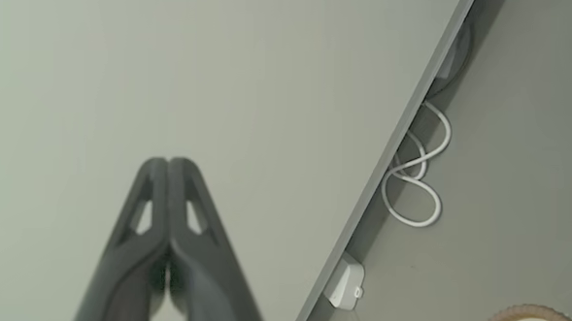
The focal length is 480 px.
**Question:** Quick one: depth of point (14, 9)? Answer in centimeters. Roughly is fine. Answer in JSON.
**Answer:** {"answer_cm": 58}

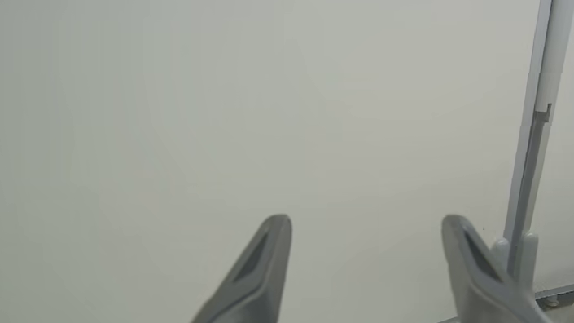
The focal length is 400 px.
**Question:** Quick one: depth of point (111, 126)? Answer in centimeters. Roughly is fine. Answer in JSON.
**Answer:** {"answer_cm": 52}

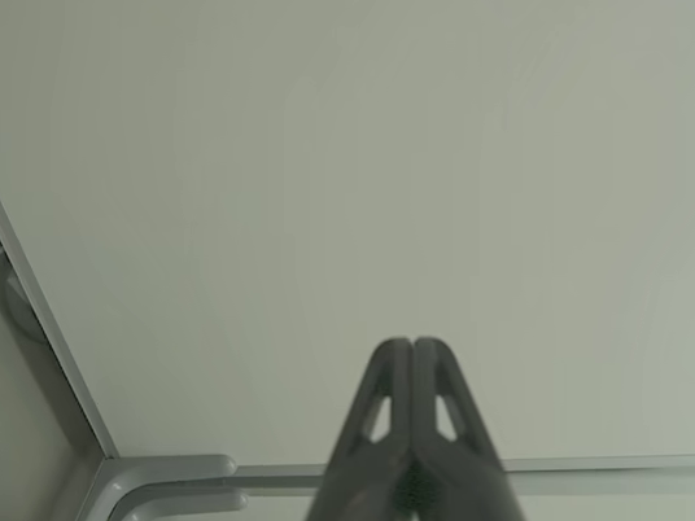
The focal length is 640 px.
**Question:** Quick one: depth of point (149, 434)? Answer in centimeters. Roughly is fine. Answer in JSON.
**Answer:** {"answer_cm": 90}

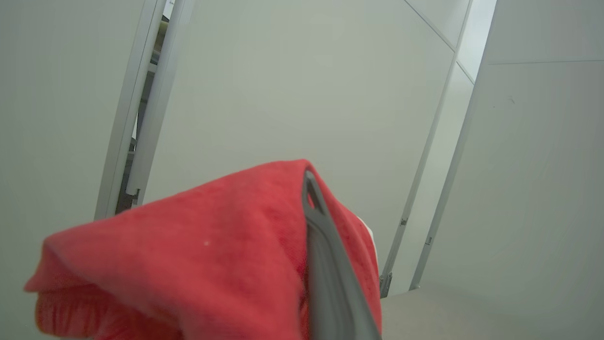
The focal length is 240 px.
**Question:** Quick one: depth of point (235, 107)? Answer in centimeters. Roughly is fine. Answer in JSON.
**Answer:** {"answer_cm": 55}

